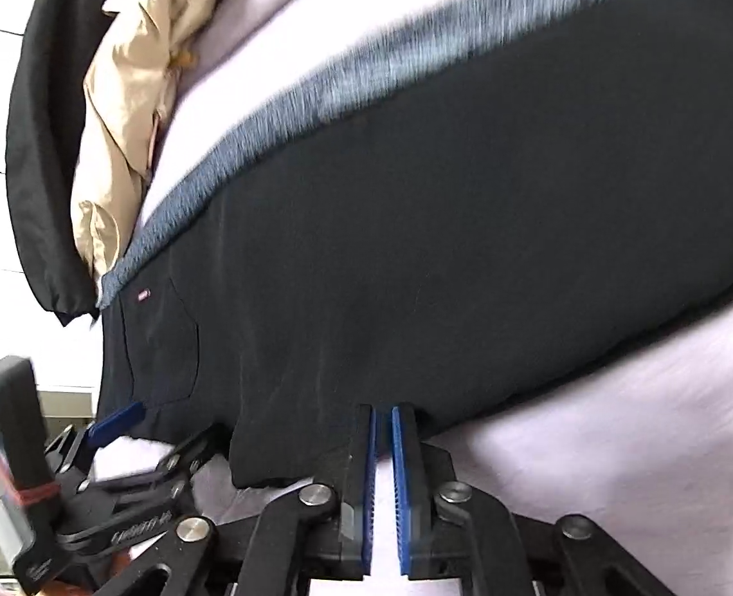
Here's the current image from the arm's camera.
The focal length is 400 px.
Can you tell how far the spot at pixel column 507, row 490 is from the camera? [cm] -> 13 centimetres
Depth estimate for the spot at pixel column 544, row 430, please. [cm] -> 12 centimetres
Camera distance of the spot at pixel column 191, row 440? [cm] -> 20 centimetres
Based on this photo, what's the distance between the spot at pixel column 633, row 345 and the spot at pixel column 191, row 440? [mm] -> 220 millimetres
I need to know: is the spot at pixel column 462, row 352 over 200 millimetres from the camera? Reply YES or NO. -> NO
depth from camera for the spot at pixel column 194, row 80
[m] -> 0.38 metres
